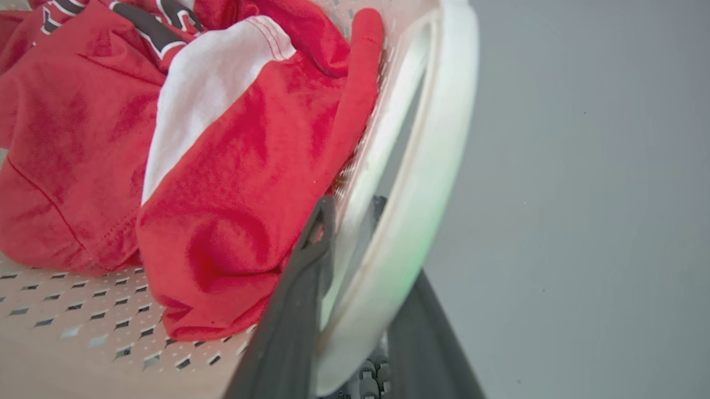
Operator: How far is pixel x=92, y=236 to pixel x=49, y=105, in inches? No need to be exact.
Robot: About 3 inches.
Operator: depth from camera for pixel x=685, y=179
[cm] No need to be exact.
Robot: About 45 centimeters.
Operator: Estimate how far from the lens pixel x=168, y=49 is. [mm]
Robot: About 157 millimeters.
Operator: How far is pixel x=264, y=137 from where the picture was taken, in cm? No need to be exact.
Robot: About 17 centimeters.
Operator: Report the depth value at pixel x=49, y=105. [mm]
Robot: About 147 millimeters.
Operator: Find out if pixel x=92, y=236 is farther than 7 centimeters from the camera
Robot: Yep.
